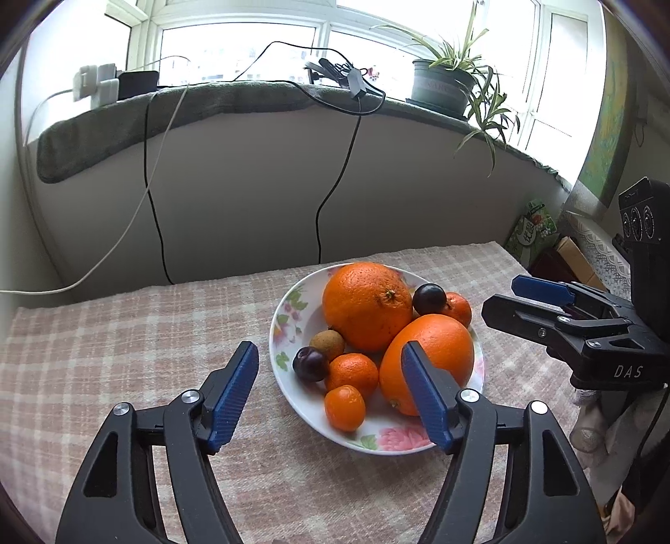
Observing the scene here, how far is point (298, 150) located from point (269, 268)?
202 millimetres

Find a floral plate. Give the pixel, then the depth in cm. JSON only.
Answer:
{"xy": [288, 326], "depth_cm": 19.6}

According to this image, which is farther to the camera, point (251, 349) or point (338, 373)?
point (338, 373)

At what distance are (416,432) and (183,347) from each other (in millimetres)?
196

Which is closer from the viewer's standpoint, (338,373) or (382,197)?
(338,373)

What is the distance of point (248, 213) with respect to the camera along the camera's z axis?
1.159 ft

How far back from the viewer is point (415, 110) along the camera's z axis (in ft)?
1.115

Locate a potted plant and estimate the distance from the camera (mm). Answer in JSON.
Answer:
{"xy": [444, 84], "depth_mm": 369}

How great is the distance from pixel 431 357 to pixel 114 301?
29.9cm

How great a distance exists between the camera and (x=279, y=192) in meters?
0.353

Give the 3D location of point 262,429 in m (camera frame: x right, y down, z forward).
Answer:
(-0.048, 0.107, 0.156)

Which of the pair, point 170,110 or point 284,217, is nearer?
point 170,110

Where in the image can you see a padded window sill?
(209, 108)

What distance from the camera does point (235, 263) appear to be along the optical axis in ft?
1.312

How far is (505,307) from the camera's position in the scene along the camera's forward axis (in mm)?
113

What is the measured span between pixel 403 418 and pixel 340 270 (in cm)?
12.4

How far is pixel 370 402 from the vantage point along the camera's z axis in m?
0.174

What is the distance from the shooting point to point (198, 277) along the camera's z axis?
0.383 meters

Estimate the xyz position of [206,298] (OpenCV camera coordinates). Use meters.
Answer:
(-0.123, 0.021, 0.235)

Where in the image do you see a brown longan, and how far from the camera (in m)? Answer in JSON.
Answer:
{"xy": [329, 342], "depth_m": 0.181}

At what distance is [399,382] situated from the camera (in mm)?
149
